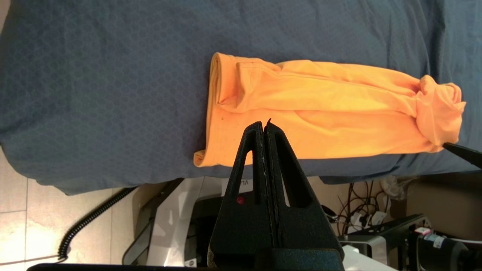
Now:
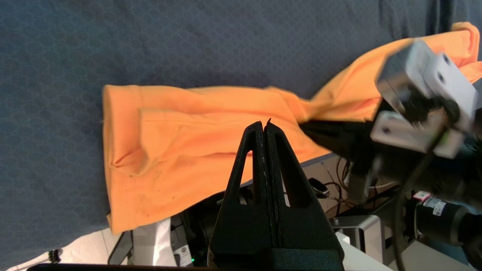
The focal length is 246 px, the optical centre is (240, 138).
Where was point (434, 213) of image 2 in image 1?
[435, 245]
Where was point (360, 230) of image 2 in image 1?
[368, 246]
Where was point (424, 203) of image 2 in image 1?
[425, 237]
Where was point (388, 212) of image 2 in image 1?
[393, 239]
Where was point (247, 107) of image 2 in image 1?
[301, 95]
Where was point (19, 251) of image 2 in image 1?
[134, 161]
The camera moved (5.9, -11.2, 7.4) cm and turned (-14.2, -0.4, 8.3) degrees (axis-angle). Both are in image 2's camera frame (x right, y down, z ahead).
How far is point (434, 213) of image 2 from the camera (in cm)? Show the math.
Same point in image 1: (435, 245)
Lens distortion: small
Corrected for the turn = (435, 245) rotated by (14.2, 0.4, -8.3) degrees = (435, 152)
Disparity in y = 152 - 213 = -61 px
Pixels from centre = 152 - 138 = 14 px
Depth = (focal length * move down - pixels from centre * move ahead) / disparity = (246 * (-11.2) - 14 * 7.4) / (-61) = (-2755.2 - 103.6) / (-61) = -2858.8 / (-61) = 46.9 cm
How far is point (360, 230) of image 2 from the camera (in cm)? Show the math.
Same point in image 1: (368, 246)
Lens distortion: small
Corrected for the turn = (368, 246) rotated by (14.2, 0.4, -8.3) degrees = (371, 162)
Disparity in y = 162 - 230 = -68 px
Pixels from centre = 162 - 138 = 24 px
Depth = (focal length * move down - pixels from centre * move ahead) / disparity = (246 * (-11.2) - 24 * 7.4) / (-68) = (-2755.2 - 177.6) / (-68) = -2932.8 / (-68) = 43.1 cm
